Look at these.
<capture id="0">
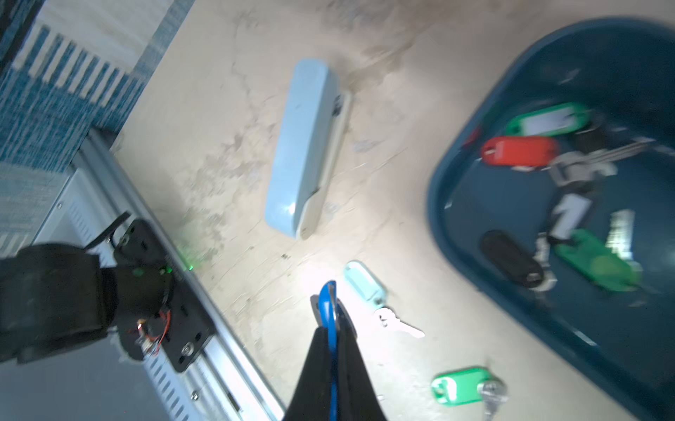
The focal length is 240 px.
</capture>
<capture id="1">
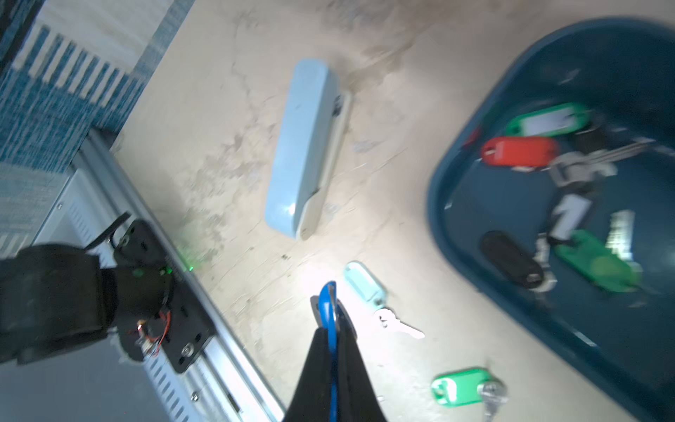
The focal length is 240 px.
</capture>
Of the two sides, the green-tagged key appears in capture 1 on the right.
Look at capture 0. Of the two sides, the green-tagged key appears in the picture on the right.
